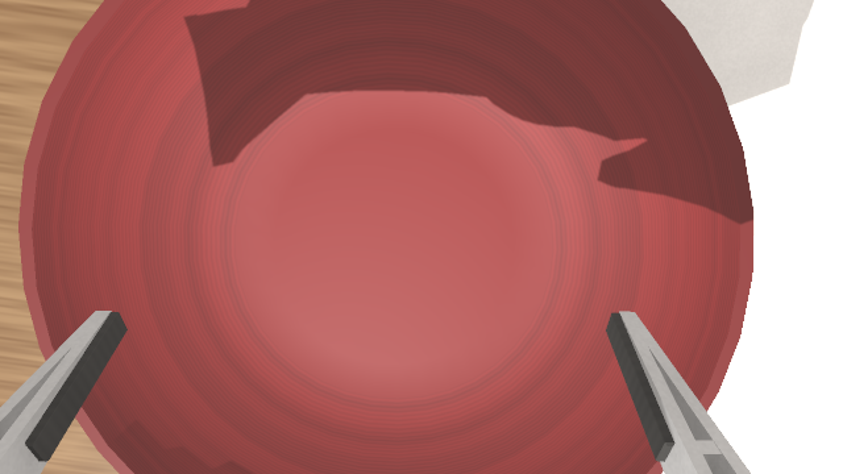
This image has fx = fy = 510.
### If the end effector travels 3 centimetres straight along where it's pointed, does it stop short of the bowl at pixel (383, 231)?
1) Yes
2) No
1)

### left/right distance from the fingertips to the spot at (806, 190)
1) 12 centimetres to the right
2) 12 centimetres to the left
1)

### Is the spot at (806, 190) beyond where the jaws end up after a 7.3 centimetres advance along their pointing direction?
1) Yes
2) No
2)

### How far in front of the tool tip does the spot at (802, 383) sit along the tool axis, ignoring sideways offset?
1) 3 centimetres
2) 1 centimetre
1)

